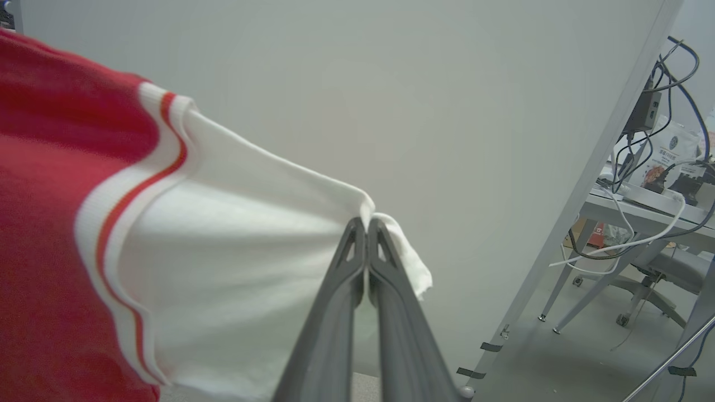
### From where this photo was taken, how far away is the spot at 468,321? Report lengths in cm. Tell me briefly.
The depth of the spot at 468,321 is 60.2 cm.

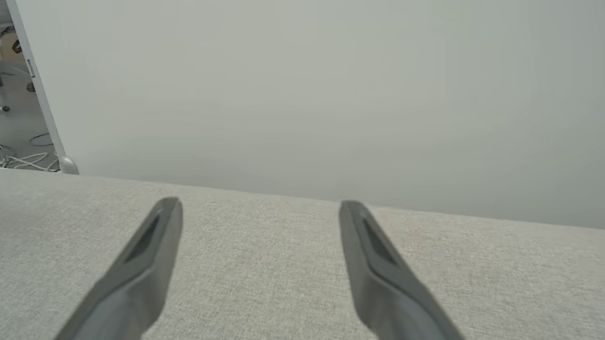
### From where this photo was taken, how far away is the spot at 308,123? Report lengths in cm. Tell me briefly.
The depth of the spot at 308,123 is 59.7 cm.

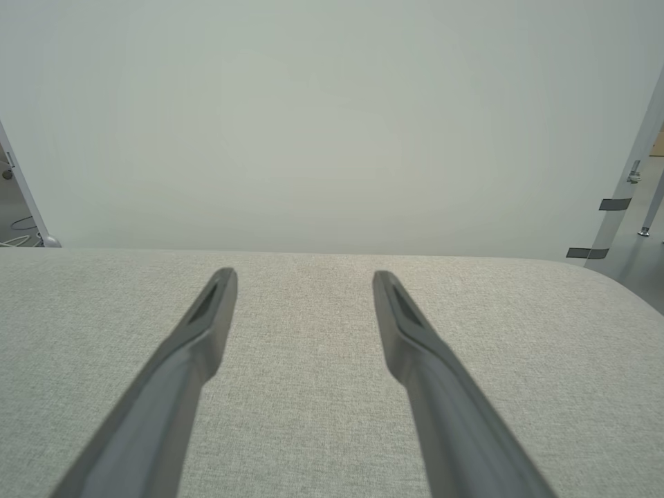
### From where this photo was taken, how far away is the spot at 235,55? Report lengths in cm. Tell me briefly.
The depth of the spot at 235,55 is 53.3 cm.

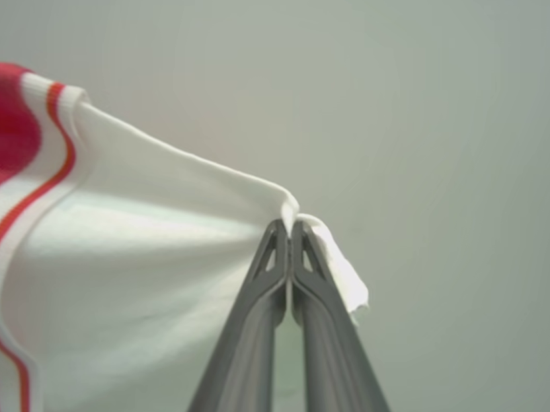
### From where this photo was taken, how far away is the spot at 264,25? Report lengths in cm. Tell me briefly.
The depth of the spot at 264,25 is 19.7 cm.

